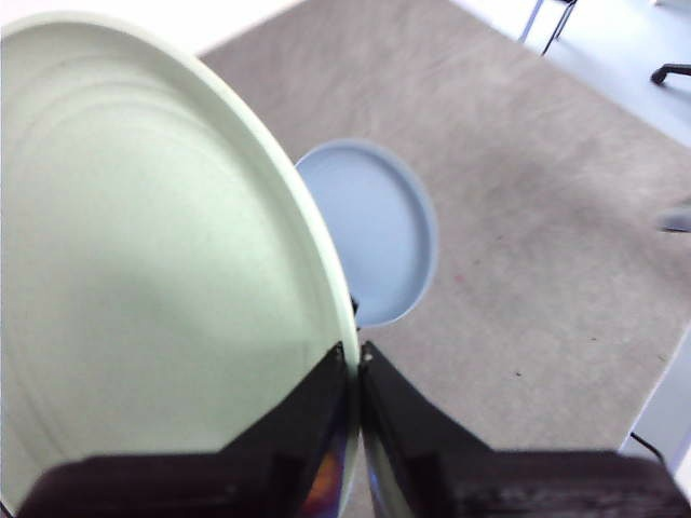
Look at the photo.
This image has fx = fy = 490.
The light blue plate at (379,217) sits 51 cm from the camera.
